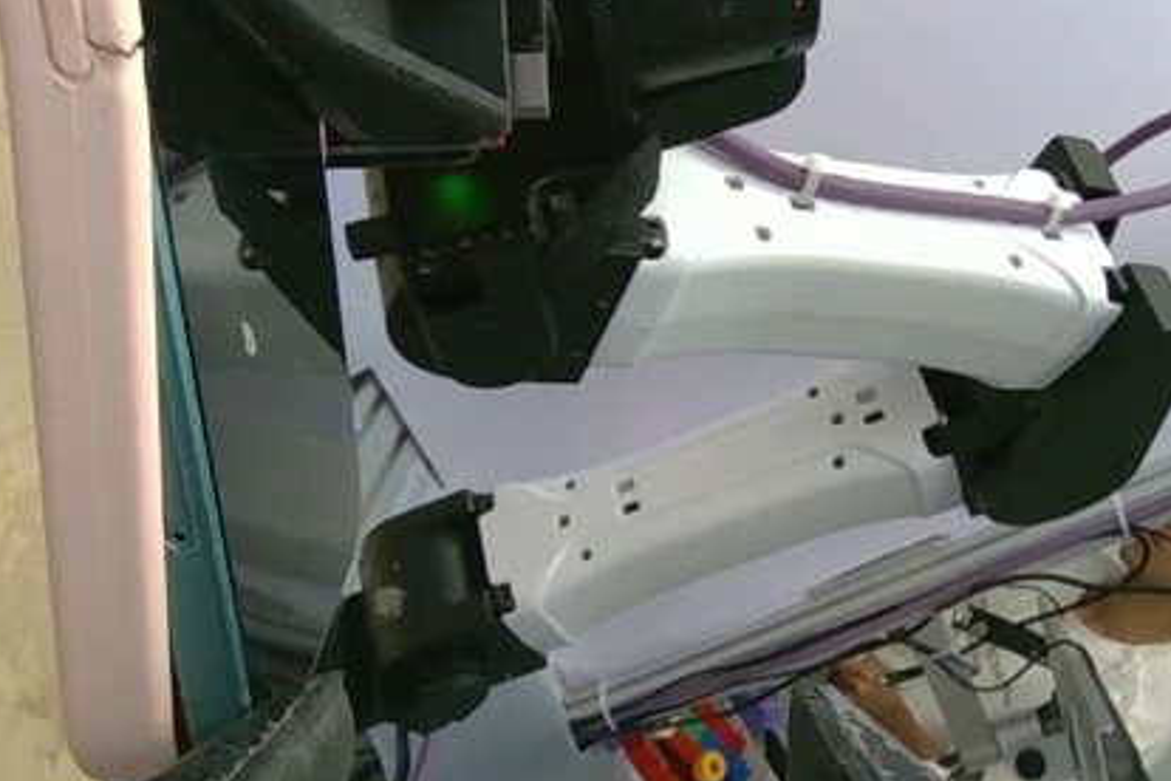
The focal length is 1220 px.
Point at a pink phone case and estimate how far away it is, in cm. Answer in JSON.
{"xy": [57, 97], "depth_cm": 10.3}
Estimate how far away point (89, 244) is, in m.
0.108
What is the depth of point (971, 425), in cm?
45.3
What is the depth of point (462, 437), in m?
0.847
